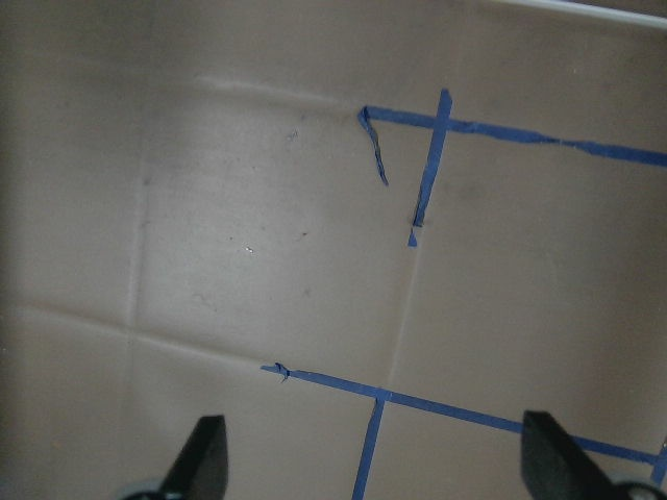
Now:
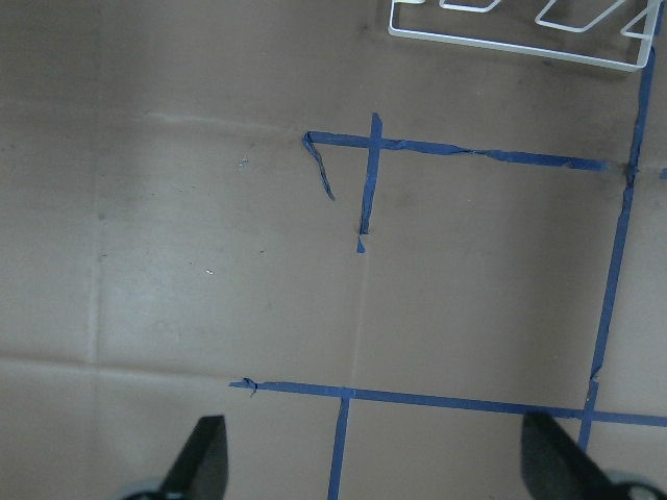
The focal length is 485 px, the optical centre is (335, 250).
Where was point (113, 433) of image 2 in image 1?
[147, 398]
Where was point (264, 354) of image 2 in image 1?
[298, 342]
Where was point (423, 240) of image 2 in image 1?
[486, 239]
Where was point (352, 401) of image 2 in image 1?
[387, 404]
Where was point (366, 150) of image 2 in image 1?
[430, 131]
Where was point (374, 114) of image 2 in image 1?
[444, 90]
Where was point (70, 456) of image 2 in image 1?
[107, 413]
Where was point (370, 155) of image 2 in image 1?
[434, 137]
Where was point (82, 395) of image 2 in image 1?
[121, 357]
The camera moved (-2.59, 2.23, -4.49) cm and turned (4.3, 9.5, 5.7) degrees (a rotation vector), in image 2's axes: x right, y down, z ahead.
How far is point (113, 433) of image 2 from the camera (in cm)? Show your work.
Same point in image 1: (147, 398)
Lens distortion: small
Corrected for the turn = (147, 398) rotated by (-4.3, -9.5, -5.7) degrees = (60, 478)
Shift in x = 60 - 113 = -53 px
Pixels from centre = 60 - 335 = -275 px
Depth = (focal length * move right - pixels from centre * move ahead) / shift = (485 * (-2.59) - (-275) * (-4.49)) / (-53) = (-1256.15 - 1234.75) / (-53) = -2490.9 / (-53) = 47.0 cm
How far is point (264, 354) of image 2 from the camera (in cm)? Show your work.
Same point in image 1: (298, 342)
Lens distortion: small
Corrected for the turn = (298, 342) rotated by (-4.3, -9.5, -5.7) degrees = (226, 391)
Shift in x = 226 - 264 = -38 px
Pixels from centre = 226 - 335 = -109 px
Depth = (focal length * move right - pixels from centre * move ahead) / shift = (485 * (-2.59) - (-109) * (-4.49)) / (-38) = (-1256.15 - 489.41) / (-38) = -1745.56 / (-38) = 45.9 cm
